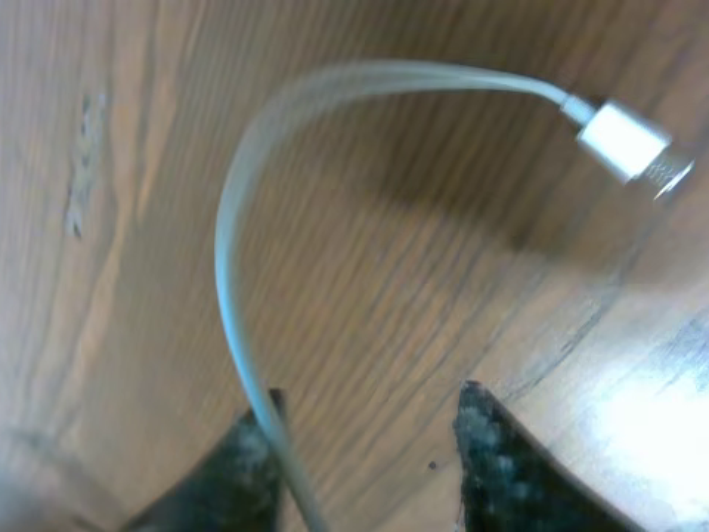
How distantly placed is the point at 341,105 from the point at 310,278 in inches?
2.39

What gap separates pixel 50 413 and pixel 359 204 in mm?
277

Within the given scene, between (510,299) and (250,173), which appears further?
(250,173)

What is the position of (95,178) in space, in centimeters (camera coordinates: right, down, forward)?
(-12.3, -4.2, 22.7)

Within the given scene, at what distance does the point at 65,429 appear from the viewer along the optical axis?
306 mm

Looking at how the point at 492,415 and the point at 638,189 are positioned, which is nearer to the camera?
the point at 492,415

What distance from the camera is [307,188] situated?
165 mm

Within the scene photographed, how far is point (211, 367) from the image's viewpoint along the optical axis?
0.214m

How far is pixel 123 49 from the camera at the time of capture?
19.7 cm

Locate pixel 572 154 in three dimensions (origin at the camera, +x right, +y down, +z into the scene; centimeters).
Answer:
(5.5, -2.8, 12.0)

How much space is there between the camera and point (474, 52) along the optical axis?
0.416ft

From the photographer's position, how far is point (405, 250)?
0.496ft

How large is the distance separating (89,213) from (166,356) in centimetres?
8.1

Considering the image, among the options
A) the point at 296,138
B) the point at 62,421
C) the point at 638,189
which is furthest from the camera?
the point at 62,421

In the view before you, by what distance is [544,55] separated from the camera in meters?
0.118

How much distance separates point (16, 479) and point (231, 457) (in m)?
0.408

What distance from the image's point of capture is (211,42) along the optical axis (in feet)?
0.566

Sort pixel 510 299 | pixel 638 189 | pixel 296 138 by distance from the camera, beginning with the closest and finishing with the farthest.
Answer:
pixel 638 189 < pixel 510 299 < pixel 296 138

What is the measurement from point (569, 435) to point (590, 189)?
70mm

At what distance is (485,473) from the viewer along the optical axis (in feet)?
0.239

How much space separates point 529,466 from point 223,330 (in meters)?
0.160

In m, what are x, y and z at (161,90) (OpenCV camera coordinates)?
(-0.077, -0.070, 0.191)
